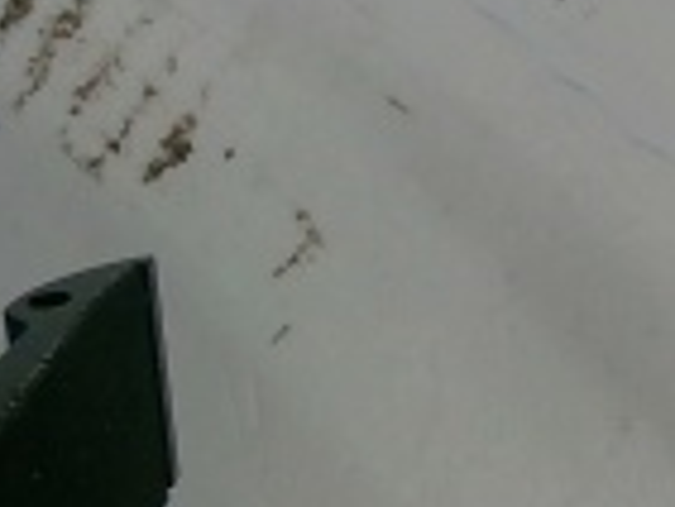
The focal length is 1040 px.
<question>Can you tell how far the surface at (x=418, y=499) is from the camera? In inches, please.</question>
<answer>Close to 8.2in.</answer>
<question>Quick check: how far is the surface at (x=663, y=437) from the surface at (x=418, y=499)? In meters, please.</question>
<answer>Approximately 0.050m.</answer>
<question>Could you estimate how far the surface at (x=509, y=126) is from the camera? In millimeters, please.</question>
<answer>204mm from the camera.</answer>
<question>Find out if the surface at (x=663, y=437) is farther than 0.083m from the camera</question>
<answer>yes</answer>
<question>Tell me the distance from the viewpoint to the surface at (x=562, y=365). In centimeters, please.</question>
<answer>It's 20.2cm away.</answer>
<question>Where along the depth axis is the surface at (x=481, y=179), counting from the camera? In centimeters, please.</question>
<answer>Roughly 20.5cm from the viewpoint.</answer>
